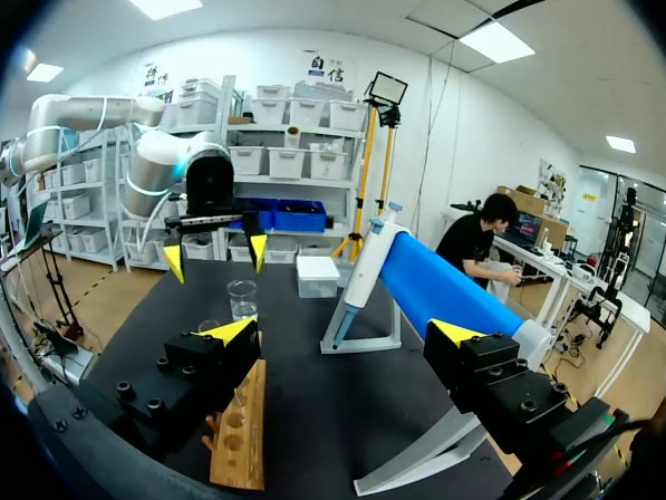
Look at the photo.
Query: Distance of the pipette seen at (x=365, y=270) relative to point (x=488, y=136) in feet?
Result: 10.6
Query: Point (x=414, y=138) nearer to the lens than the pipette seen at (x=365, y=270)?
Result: no
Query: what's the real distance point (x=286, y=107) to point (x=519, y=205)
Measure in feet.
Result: 10.1
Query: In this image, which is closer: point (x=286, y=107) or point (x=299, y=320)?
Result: point (x=299, y=320)
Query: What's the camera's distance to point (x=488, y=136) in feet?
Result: 7.7
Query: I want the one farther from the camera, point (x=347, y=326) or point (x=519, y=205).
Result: point (x=519, y=205)
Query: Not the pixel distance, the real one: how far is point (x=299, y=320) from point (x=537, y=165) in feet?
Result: 14.0
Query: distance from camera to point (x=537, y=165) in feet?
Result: 8.5
